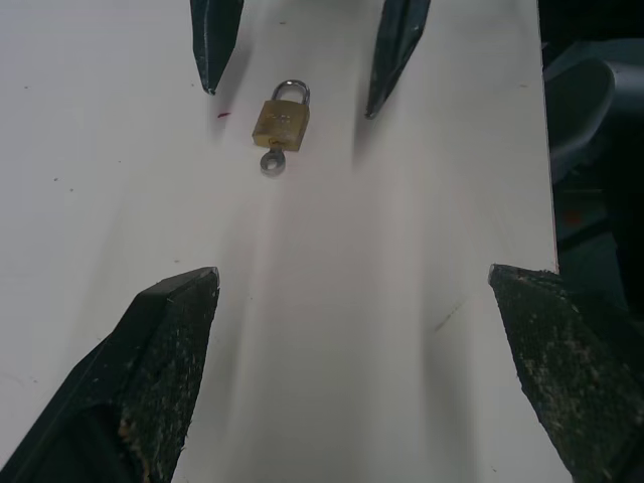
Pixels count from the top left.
camera-to-surface at x=394, y=322 distance:
16.4 cm
more distant: the padlock located at x=282, y=123 or the surface at x=406, y=34:
the padlock located at x=282, y=123
the surface at x=331, y=360 distance from lens:
15.9 cm
closer to viewer the surface at x=605, y=454 vs the surface at x=463, y=389:
the surface at x=605, y=454
the surface at x=277, y=275 z distance from camera:
17.4 cm
depth at the surface at x=371, y=331:
16.3 cm
